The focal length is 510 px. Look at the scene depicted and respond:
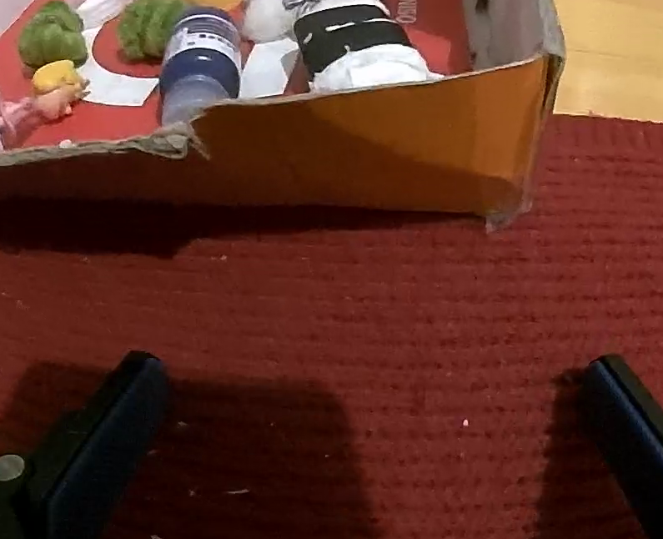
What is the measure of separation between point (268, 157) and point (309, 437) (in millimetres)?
59

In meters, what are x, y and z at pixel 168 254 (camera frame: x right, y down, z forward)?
(-0.044, -0.003, 0.133)

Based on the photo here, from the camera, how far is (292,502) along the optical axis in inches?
3.88

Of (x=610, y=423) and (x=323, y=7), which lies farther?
(x=323, y=7)

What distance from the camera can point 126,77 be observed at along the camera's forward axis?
17.6 centimetres

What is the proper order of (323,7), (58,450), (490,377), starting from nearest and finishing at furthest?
1. (58,450)
2. (490,377)
3. (323,7)

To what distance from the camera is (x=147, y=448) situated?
100 mm

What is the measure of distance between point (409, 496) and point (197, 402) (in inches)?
1.99

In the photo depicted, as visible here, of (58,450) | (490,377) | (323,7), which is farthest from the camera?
(323,7)

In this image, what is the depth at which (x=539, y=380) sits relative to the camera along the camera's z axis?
105mm

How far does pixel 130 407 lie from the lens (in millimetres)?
94

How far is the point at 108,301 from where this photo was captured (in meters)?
0.127

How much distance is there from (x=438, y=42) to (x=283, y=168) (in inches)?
3.93

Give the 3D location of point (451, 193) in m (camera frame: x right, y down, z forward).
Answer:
(0.028, -0.017, 0.117)

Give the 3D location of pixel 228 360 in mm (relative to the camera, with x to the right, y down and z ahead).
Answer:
(-24, 21, 117)

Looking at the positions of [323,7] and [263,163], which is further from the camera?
[323,7]

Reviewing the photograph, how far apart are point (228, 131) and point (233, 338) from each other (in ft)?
0.161

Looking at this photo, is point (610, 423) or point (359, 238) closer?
point (610, 423)

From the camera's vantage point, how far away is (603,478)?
0.092 m

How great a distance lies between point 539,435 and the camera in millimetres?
99

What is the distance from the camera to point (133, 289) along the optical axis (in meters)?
0.129

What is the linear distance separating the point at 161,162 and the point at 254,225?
36 millimetres

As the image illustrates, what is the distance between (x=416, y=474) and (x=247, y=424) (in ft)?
0.123
